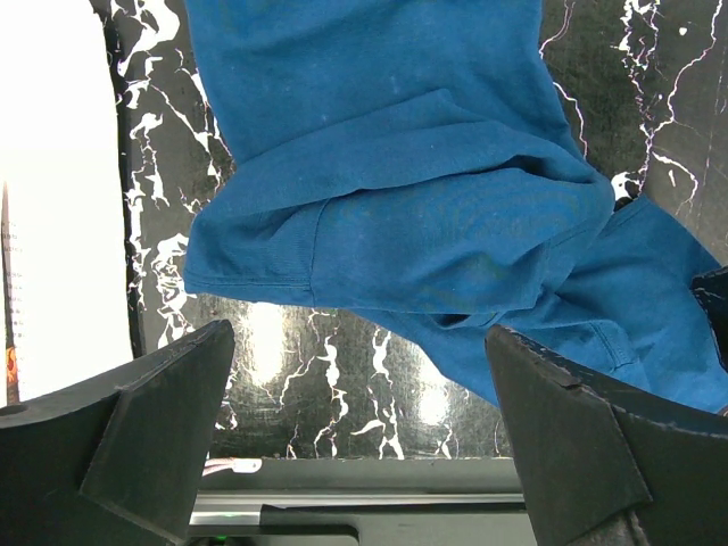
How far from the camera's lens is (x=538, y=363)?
10.8cm

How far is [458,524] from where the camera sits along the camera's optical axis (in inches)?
12.79

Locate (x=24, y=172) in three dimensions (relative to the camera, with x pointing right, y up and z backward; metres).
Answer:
(-0.210, 0.064, -0.270)

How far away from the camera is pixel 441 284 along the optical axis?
25.1 centimetres

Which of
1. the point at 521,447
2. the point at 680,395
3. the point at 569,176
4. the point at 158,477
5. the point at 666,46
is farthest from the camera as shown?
the point at 680,395

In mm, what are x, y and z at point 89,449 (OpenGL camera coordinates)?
(-46, -29, -72)

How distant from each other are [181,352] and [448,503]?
28.3cm

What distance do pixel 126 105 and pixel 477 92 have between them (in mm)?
213

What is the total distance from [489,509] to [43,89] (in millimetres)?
406

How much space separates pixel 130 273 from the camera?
28.8cm

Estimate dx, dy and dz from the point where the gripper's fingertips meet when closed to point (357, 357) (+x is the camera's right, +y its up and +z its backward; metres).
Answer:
(-0.003, -0.035, -0.152)

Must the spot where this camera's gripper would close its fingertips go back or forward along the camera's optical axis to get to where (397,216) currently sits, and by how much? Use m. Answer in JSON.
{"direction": "forward", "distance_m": 0.085}

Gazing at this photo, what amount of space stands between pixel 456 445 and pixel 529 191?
189 millimetres

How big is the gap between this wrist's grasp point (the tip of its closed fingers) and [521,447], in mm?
60

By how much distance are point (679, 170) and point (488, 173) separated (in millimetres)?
160

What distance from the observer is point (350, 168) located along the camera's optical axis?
0.23 metres

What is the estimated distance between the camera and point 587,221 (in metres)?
0.24

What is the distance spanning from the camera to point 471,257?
0.24 metres

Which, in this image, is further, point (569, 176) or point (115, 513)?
point (569, 176)

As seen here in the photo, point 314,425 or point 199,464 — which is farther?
point 314,425

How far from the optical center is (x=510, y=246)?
0.23 meters

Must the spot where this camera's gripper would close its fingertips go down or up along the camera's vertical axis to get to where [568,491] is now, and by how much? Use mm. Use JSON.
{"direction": "down", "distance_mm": 25}

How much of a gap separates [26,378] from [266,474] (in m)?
0.17

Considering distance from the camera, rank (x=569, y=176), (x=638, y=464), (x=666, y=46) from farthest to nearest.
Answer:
(x=666, y=46), (x=569, y=176), (x=638, y=464)

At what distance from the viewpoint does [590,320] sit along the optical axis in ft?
0.90

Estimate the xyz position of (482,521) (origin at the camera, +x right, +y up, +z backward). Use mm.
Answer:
(86, -180, -325)

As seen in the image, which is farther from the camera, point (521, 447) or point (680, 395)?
point (680, 395)
